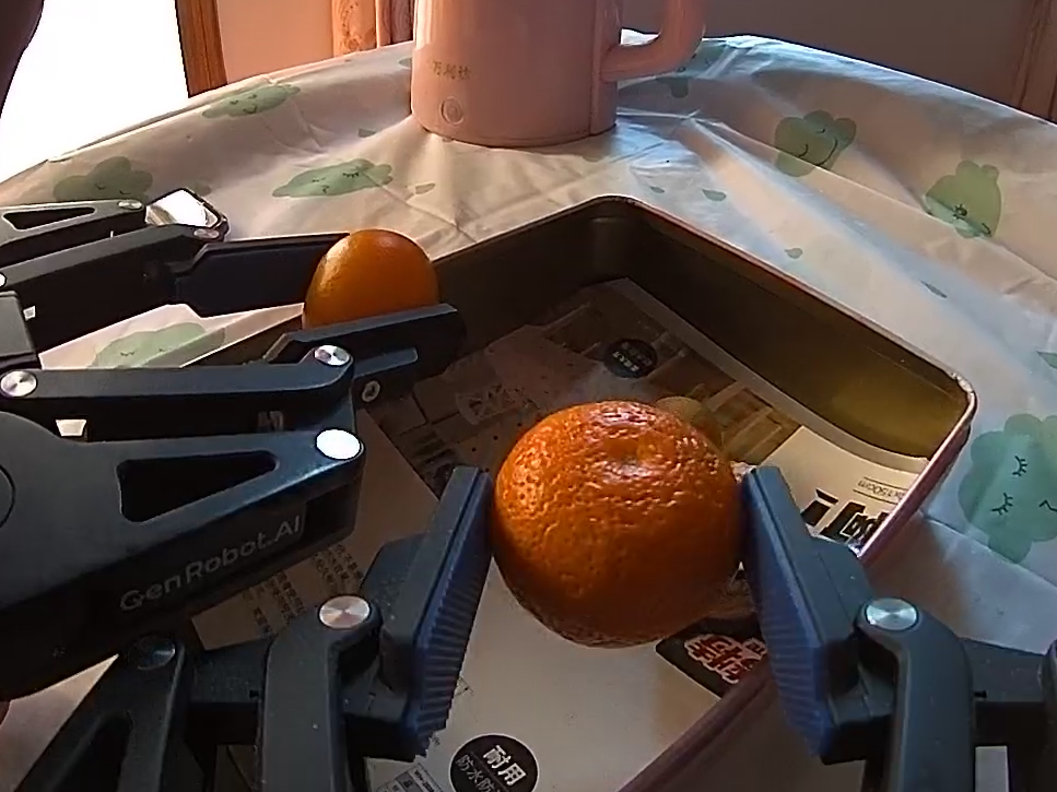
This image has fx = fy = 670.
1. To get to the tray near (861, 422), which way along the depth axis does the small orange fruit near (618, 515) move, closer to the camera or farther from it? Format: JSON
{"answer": "farther"}
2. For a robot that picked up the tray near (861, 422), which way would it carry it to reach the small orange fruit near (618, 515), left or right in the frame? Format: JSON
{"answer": "left"}
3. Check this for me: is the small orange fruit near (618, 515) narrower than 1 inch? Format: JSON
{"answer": false}
